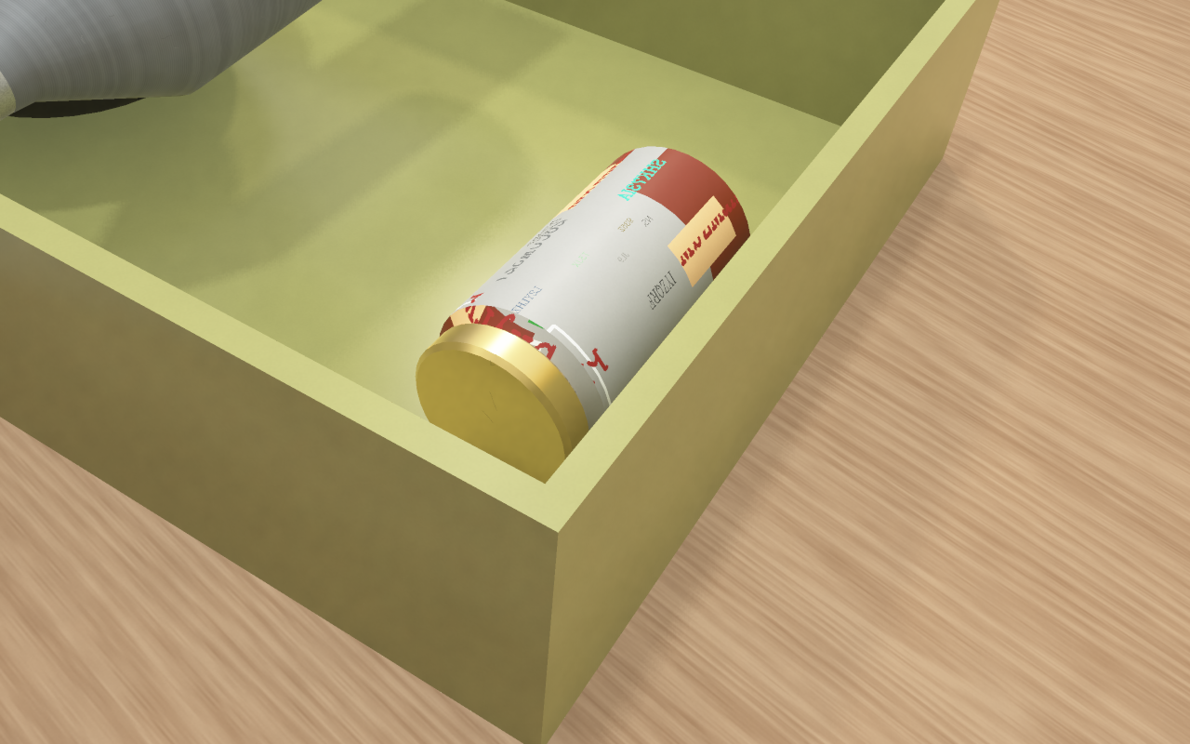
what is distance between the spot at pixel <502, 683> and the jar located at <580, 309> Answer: 12.9 centimeters
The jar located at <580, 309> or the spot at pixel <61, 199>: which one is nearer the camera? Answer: The jar located at <580, 309>
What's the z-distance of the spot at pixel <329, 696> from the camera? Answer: 35.8 centimeters
